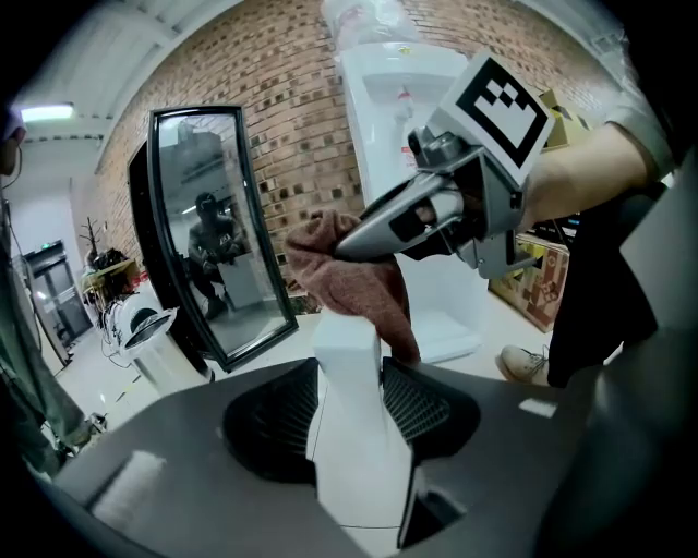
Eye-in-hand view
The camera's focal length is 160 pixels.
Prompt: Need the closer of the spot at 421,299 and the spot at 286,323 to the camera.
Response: The spot at 421,299.

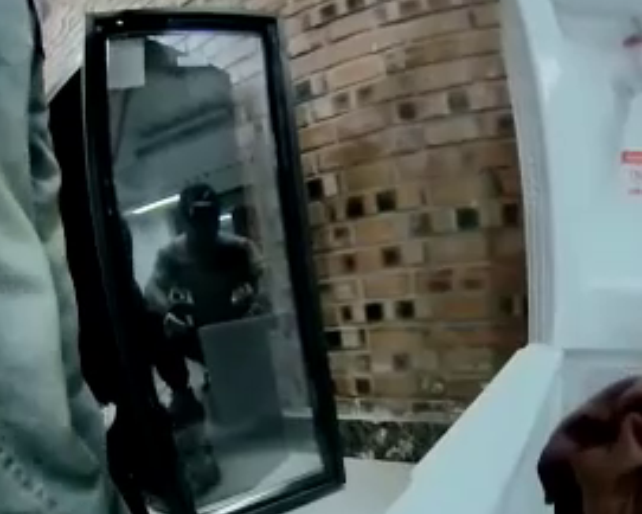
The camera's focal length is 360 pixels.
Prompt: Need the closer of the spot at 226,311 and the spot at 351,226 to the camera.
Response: The spot at 226,311.

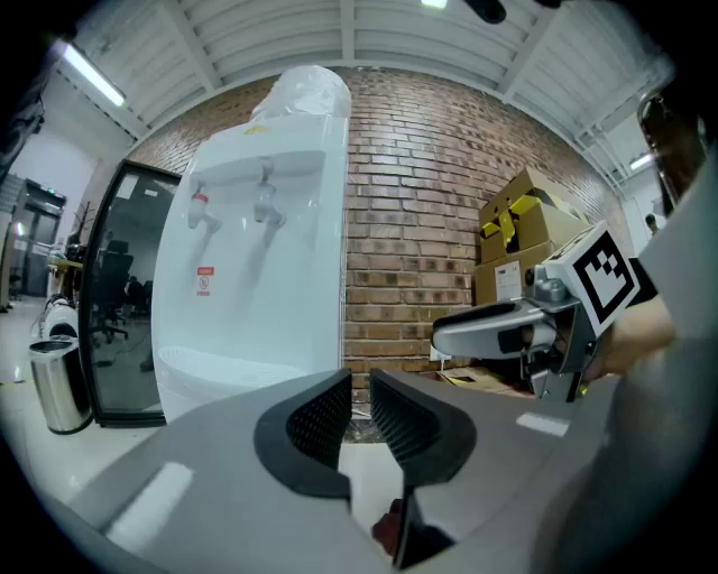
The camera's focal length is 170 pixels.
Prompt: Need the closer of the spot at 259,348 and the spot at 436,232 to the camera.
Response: The spot at 259,348.

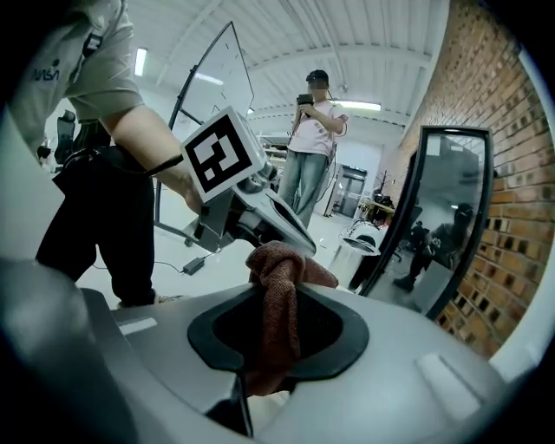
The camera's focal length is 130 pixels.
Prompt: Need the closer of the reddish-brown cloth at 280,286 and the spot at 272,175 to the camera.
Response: The reddish-brown cloth at 280,286.

